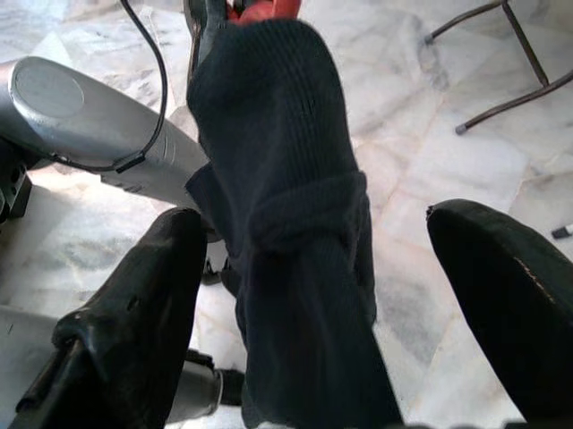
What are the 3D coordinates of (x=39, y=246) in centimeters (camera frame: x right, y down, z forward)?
(-68.0, 10.2, 97.7)

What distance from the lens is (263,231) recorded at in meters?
0.08

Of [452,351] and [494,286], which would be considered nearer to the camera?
[494,286]

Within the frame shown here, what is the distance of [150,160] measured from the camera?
1.153 feet

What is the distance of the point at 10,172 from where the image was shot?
12.08 inches

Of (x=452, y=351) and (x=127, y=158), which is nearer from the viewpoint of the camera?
(x=127, y=158)

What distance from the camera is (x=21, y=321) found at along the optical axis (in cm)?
26.8

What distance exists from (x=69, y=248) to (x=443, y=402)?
0.99m

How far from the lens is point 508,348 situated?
2.93 inches

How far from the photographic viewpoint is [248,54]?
0.267 feet

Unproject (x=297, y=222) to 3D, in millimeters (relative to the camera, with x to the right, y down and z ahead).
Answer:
(2, 3, 76)

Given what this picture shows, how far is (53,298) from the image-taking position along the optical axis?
0.91 meters

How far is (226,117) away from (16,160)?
0.31m

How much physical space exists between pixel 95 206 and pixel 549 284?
1125mm

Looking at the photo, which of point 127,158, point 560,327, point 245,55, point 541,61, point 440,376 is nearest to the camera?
point 560,327

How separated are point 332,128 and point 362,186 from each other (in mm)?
15

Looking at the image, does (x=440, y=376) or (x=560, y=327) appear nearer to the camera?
(x=560, y=327)

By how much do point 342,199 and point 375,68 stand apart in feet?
3.61

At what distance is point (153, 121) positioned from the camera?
0.36 metres

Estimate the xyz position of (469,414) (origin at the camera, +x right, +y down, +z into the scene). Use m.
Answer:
(0.363, 0.411, 0.712)

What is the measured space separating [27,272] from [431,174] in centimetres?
110.7

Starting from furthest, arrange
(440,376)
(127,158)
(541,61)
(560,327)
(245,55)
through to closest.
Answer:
1. (541,61)
2. (440,376)
3. (127,158)
4. (245,55)
5. (560,327)

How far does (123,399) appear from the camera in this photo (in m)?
0.06
